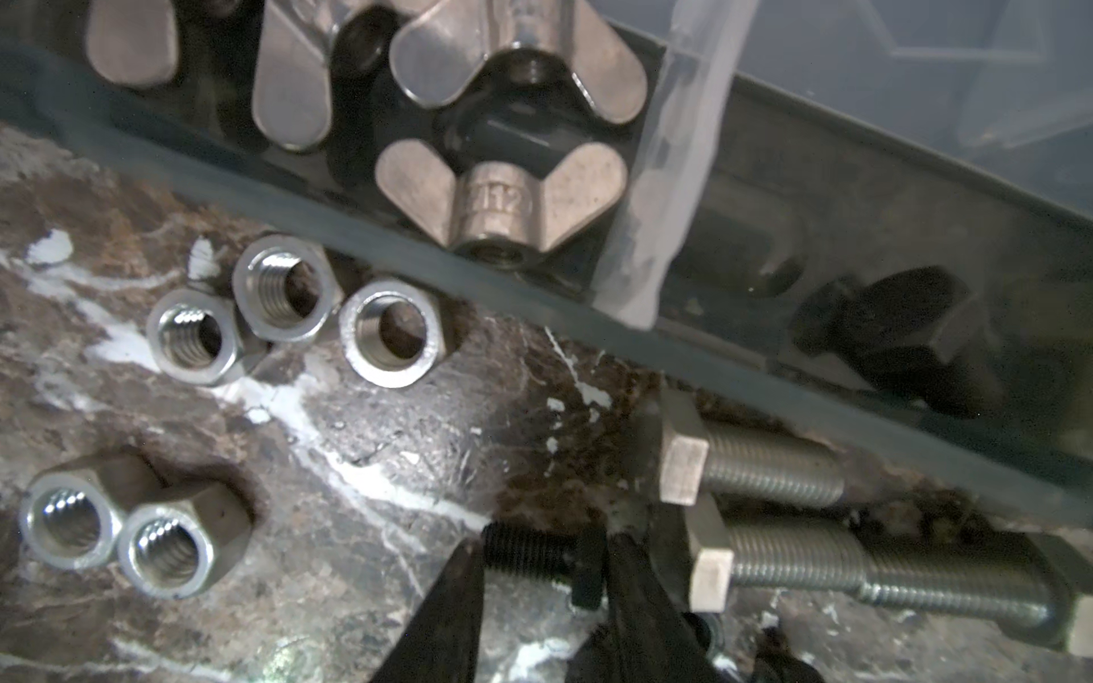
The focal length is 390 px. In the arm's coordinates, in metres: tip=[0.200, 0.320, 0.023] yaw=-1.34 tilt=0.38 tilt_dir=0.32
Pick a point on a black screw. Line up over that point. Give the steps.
Black screw: pixel (533, 552)
Where the gripper would land: (542, 546)
Gap right in the image: about -0.002 m
Gap up in the image: about -0.001 m
Image right, in the arm's axes = (cos(yaw), sin(yaw)) = (cos(-1.34), sin(-1.34)) = (0.229, -0.973)
Image up, in the arm's axes = (-sin(yaw), cos(yaw)) = (0.973, 0.229)
Move = gap right * image right + gap up * image up = -0.002 * (0.229, -0.973) + (-0.001) * (0.973, 0.229) = (-0.001, 0.002) m
Goal = tip + move = (0.200, 0.320) + (-0.001, 0.002) = (0.199, 0.322) m
Distance to move = sqrt((-0.001)^2 + 0.002^2) = 0.002 m
Lined up to begin with (within 0.02 m)? 0.002 < 0.02, so yes
